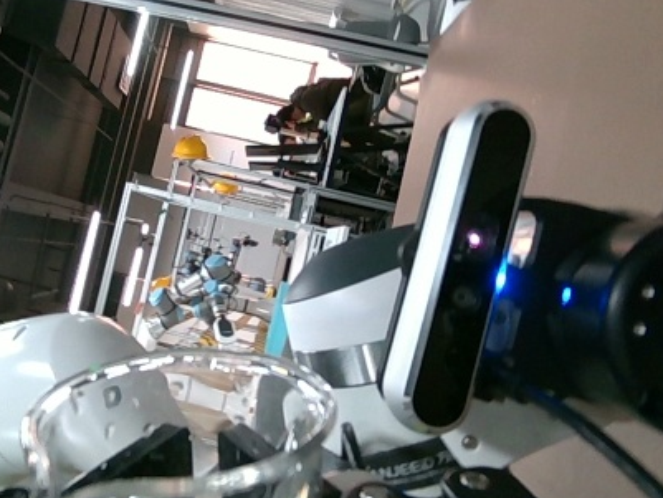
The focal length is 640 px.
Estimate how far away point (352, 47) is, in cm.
139.0
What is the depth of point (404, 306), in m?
0.187
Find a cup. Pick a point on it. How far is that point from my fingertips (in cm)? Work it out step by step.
Where the fingertips would meet: at (209, 434), depth ≈ 16.4 cm
Cup: at (176, 459), depth ≈ 12.4 cm
Forward = object depth − fingertip depth = 12.4 − 16.4 = -4.0 cm
Right of the fingertips ≈ -0.4 cm
Down from the fingertips ≈ -0.9 cm
Total distance = √(forward² + right² + down²) = √((-4.0)² + (-0.4)² + (-0.9)²) = 4.1 cm
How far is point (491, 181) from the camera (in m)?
0.177
